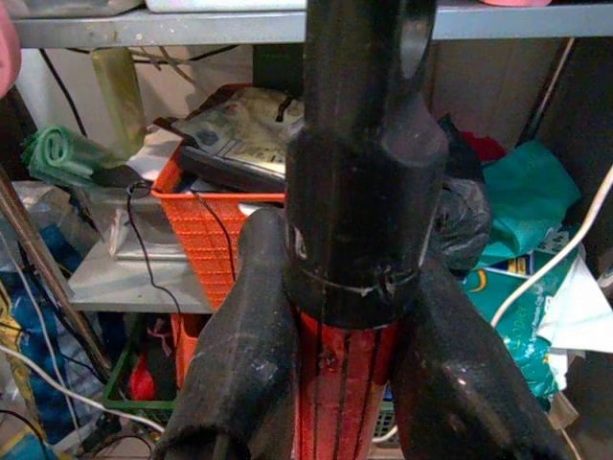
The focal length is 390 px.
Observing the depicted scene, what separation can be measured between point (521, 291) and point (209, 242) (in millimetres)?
345

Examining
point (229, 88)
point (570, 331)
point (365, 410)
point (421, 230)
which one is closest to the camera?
point (421, 230)

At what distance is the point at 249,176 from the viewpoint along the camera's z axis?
443mm

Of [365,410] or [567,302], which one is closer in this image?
[365,410]

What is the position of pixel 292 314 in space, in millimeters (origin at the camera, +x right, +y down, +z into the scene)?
(-3, 14, 65)

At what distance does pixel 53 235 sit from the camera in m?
0.65

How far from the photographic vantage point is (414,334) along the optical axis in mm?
63

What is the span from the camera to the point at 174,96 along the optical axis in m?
0.73

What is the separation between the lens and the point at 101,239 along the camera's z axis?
27.95 inches

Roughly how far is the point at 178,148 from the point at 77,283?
310mm

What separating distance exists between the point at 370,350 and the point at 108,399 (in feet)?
2.49

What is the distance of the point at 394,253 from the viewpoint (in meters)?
0.06

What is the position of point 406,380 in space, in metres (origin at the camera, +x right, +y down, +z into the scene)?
(0.016, 0.025, 0.066)

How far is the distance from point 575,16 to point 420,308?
1.205 feet

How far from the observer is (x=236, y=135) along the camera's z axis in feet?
1.65

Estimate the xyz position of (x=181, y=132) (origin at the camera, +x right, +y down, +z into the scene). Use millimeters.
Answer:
(-150, -115, 459)

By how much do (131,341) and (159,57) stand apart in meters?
0.53

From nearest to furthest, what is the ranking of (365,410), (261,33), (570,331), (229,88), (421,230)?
(421,230) < (365,410) < (261,33) < (570,331) < (229,88)

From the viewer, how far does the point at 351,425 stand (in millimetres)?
84

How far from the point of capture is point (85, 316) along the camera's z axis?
2.060 ft

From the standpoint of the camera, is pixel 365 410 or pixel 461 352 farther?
pixel 365 410

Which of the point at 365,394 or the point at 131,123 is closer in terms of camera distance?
the point at 365,394

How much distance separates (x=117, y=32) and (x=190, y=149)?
13.9 centimetres
